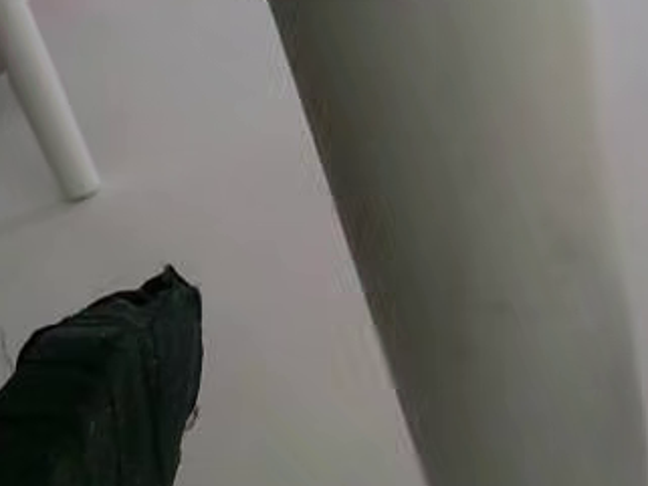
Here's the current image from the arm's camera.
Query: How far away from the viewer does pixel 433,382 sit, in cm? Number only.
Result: 7.6
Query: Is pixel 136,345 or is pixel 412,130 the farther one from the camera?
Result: pixel 136,345
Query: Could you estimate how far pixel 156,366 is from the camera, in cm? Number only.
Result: 8.9
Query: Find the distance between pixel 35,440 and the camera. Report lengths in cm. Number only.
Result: 6.9
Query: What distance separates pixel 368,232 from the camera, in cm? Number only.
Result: 7.1
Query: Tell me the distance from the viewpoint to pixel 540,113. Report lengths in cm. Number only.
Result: 6.3
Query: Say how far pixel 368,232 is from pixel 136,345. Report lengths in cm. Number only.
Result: 2.8
